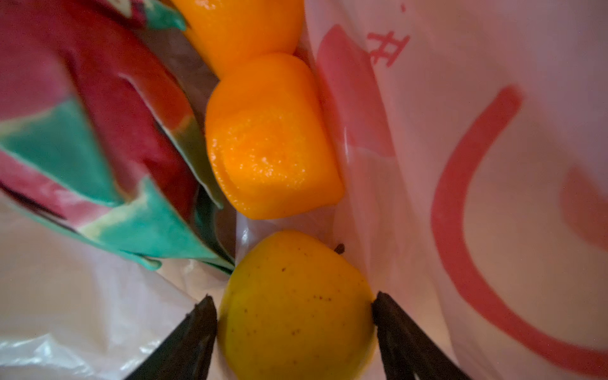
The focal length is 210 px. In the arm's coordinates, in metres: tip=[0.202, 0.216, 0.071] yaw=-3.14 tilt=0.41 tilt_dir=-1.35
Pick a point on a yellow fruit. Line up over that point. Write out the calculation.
Yellow fruit: at (296, 325)
Where the gripper would land: (294, 305)
Gap right in the picture ≈ 0.003 m
Gap up in the picture ≈ 0.002 m
Picture right, in the arm's axes = (cos(yaw), sin(yaw)) = (cos(-3.14), sin(-3.14)) = (-1.000, -0.002)
Picture up, in the arm's axes = (-sin(yaw), cos(yaw)) = (0.002, -1.000)
Move = gap right · picture right + gap up · picture up = 0.003 · (-1.000, -0.002) + 0.002 · (0.002, -1.000) = (-0.003, -0.002) m
Target = tip + move = (0.202, 0.216) + (-0.003, -0.002) = (0.199, 0.214) m
Distance to move = √((-0.003)² + (-0.002)²) = 0.004 m
Already lined up (within 0.02 m)? 0.004 < 0.02, so yes
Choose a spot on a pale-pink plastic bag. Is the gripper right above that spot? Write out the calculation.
Pale-pink plastic bag: at (465, 89)
Where the gripper would land: (294, 305)
Gap right in the picture ≈ 0.107 m
Gap up in the picture ≈ 0.105 m
Picture right, in the arm's axes = (cos(yaw), sin(yaw)) = (cos(-3.14), sin(-3.14)) = (-1.000, -0.002)
Picture up, in the arm's axes = (-sin(yaw), cos(yaw)) = (0.002, -1.000)
Move = gap right · picture right + gap up · picture up = 0.107 · (-1.000, -0.002) + 0.105 · (0.002, -1.000) = (-0.107, -0.105) m
Target = tip + move = (0.202, 0.216) + (-0.107, -0.105) = (0.095, 0.111) m
Distance to move = √((-0.107)² + (-0.105)²) = 0.150 m
Lined up (within 0.02 m)? 0.150 ≥ 0.02, so no
